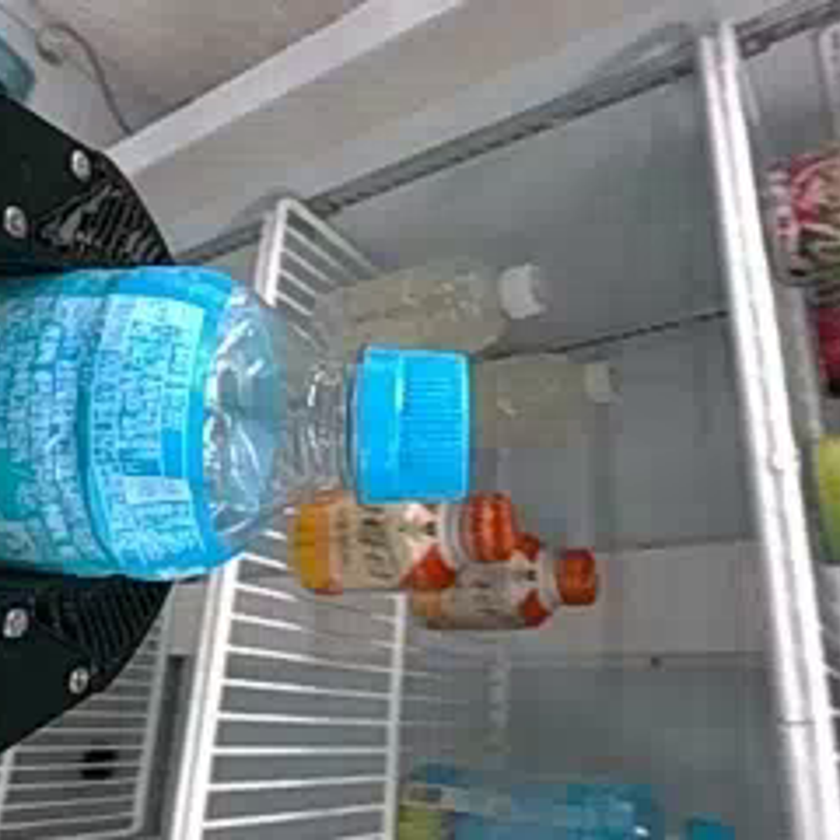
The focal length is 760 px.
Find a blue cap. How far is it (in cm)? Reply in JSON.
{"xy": [411, 428], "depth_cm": 15.2}
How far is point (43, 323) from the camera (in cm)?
13.7
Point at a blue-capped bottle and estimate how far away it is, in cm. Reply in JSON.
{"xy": [75, 425], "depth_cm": 13.1}
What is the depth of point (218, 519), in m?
0.140
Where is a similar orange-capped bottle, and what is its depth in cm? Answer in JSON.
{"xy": [365, 547], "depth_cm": 41.7}
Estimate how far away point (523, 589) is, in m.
0.502
